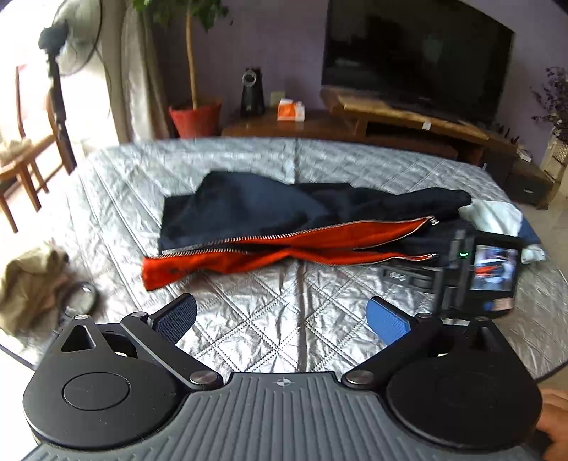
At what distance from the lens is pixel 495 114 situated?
1.027 metres

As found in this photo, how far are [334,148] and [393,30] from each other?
2.614 feet

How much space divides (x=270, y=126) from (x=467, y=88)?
3.495ft

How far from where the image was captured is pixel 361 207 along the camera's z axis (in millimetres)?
404

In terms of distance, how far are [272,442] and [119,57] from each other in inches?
55.91

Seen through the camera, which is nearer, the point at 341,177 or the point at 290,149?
the point at 341,177

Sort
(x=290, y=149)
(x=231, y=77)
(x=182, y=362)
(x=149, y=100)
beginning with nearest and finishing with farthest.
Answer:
(x=182, y=362) < (x=290, y=149) < (x=149, y=100) < (x=231, y=77)

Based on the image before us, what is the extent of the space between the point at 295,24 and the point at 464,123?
103.3 centimetres

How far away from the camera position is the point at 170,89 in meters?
1.186

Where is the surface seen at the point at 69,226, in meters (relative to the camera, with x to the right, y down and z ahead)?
(-0.436, -0.024, 0.412)

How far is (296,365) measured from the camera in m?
0.266

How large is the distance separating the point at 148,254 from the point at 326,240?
0.267 metres

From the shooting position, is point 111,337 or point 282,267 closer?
point 111,337

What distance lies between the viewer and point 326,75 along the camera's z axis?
101.9cm

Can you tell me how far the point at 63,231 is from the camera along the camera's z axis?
402mm

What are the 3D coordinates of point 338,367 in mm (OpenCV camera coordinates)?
(61, 143, 264)

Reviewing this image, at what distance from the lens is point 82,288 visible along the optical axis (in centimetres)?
30.4

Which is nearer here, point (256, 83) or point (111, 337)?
point (111, 337)

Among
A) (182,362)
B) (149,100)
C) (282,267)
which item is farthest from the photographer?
(149,100)

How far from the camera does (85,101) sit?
0.874m

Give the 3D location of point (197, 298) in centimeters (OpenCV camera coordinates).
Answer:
(-11.0, 7.8, 32.3)

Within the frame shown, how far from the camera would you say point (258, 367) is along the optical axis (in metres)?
0.262

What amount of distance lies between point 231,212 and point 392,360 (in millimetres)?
405
